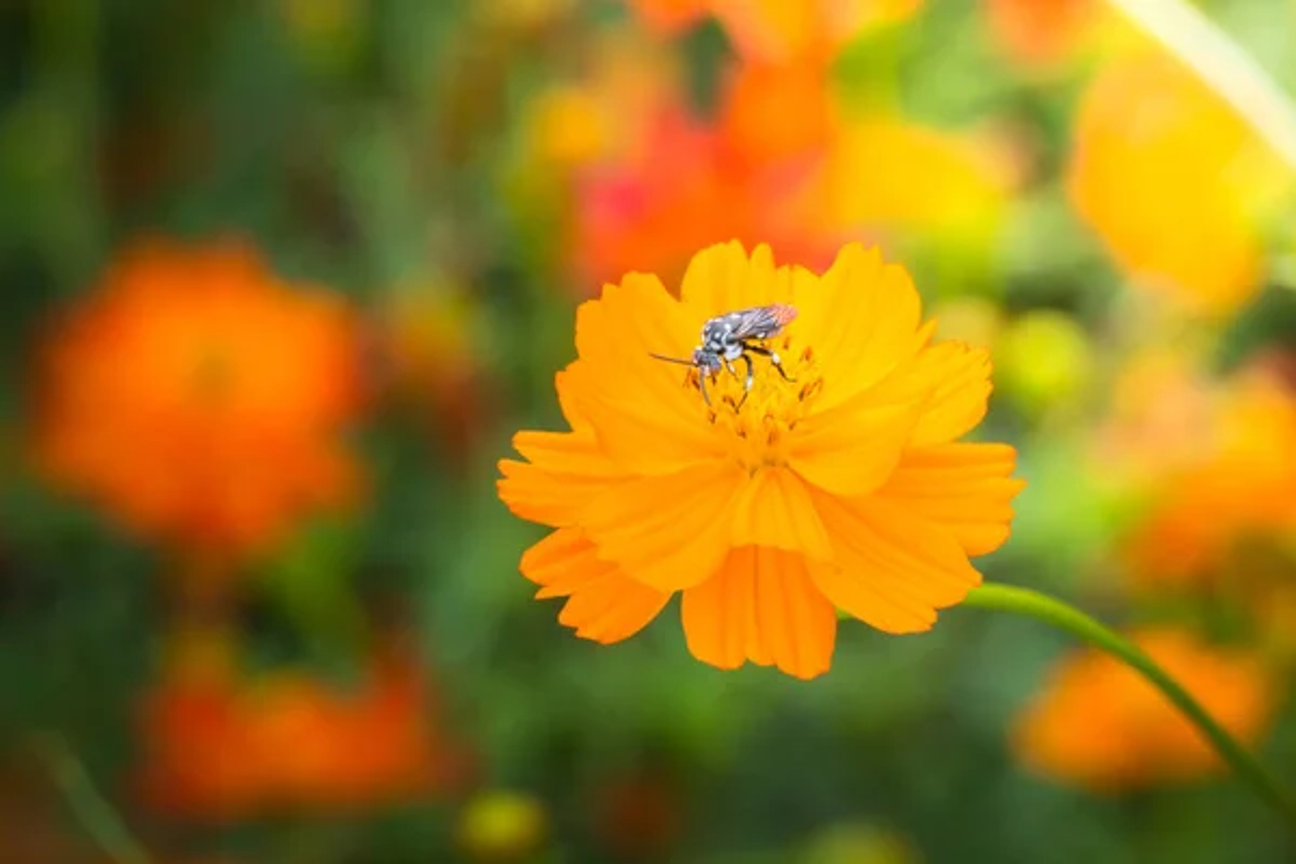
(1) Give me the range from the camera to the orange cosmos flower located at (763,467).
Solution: About 25.3 centimetres
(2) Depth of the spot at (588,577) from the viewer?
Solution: About 23.0 centimetres
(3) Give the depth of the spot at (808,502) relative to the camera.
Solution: About 24.2 centimetres
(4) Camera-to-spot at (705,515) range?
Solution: About 24.2 centimetres
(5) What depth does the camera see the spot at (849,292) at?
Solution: About 23.7 centimetres
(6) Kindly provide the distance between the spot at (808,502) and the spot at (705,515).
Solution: About 1.0 centimetres
